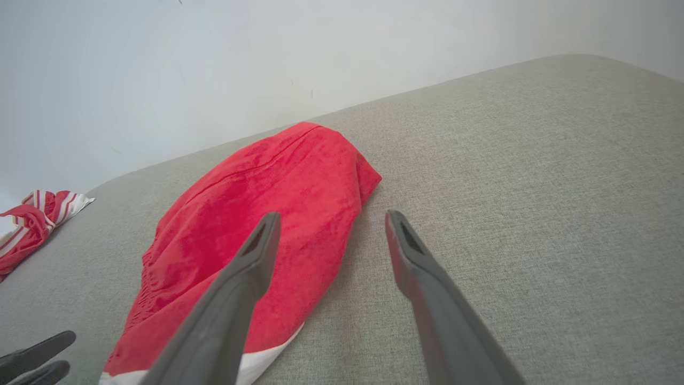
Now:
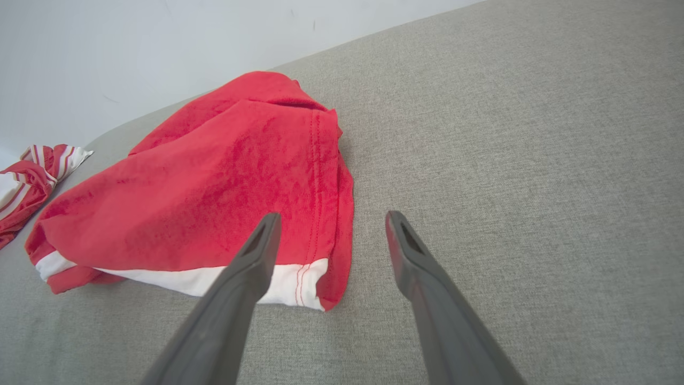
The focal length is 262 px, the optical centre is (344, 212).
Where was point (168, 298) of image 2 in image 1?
hidden
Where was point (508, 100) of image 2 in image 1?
[477, 163]
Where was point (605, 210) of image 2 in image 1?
[567, 258]
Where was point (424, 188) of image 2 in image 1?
hidden
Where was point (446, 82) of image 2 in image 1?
[424, 147]
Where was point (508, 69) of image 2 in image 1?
[477, 137]
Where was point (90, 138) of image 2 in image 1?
[90, 186]
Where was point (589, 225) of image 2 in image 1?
[554, 272]
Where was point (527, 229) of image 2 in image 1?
[499, 276]
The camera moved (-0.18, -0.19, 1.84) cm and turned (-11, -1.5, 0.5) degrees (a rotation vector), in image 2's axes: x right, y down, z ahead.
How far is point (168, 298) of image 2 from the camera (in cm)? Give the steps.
Match in image 1: hidden, so can't triangulate
Depth by eye ≈ 21.1 cm
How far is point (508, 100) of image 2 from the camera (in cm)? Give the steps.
Match in image 1: (477, 163)
Lens distortion: small
Corrected for the turn = (477, 163) rotated by (11, 1.5, -0.5) degrees = (493, 106)
Parallax in x = 493 − 508 = -15 px
Pixels from centre = 493 − 344 = 149 px
Depth = (focal length × move right − pixels from centre × move ahead) / parallax = (262 × (-0.18) − 149 × 1.84) / (-15) = (-47.16 − 274.16) / (-15) = -321.32 / (-15) = 21.4 cm
